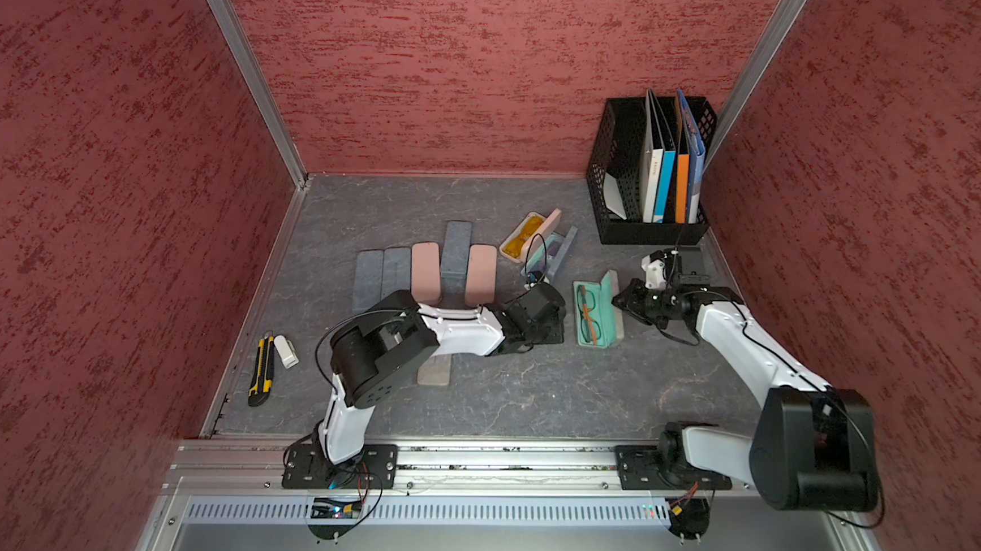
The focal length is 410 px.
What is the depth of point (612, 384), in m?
0.86
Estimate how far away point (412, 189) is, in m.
1.21
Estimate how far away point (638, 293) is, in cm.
79.5
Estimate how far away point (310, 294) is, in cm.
98.5
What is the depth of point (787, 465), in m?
0.42
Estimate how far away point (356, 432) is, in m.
0.60
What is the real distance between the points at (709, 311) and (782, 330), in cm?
47.5
